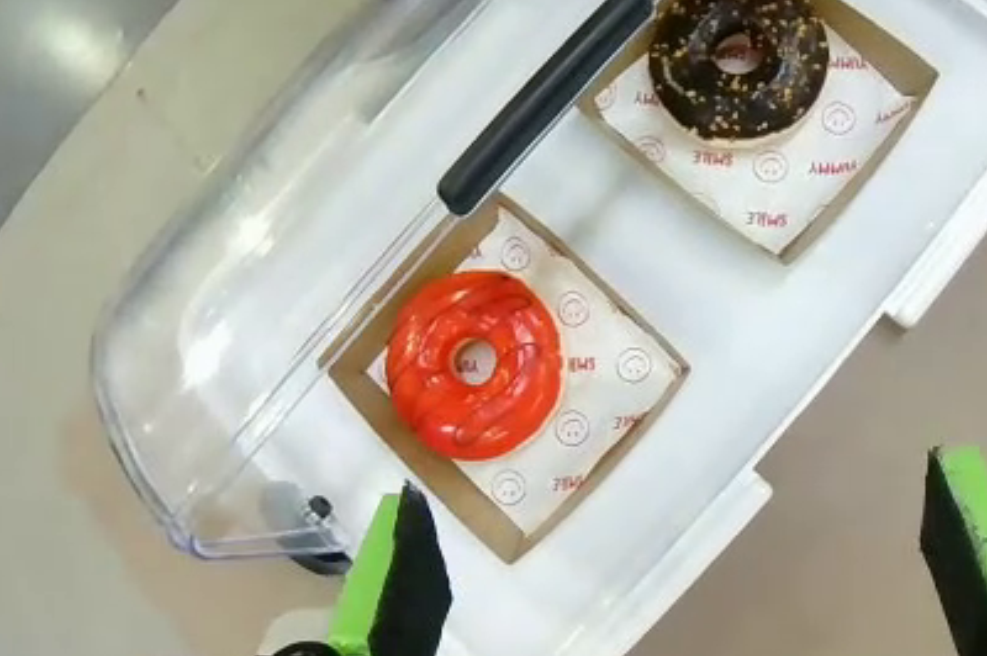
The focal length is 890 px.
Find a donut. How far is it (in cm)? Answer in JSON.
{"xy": [470, 422], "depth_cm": 42.2}
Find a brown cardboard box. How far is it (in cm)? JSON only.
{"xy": [452, 489], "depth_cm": 43.0}
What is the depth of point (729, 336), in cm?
43.8
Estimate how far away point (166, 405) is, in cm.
30.7
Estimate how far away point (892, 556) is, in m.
0.41
